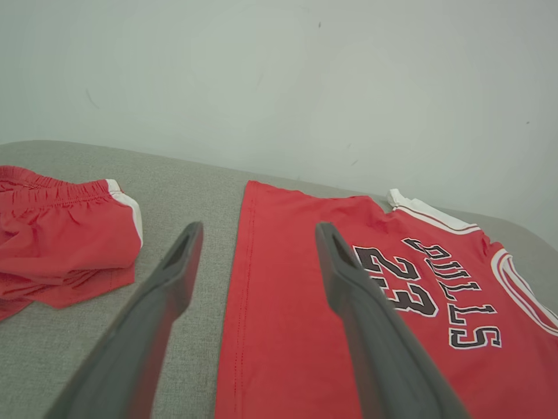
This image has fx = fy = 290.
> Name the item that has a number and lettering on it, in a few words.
A sports jersey
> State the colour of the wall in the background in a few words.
Pale greenish grey
> The spot at pixel (246,295) from the red jersey @ (279,326), distance? Answer in millimetres. No need to be exact. Number only.
38
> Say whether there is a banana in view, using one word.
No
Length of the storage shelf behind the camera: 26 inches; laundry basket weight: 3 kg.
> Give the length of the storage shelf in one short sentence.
The storage shelf is 26 inches long.
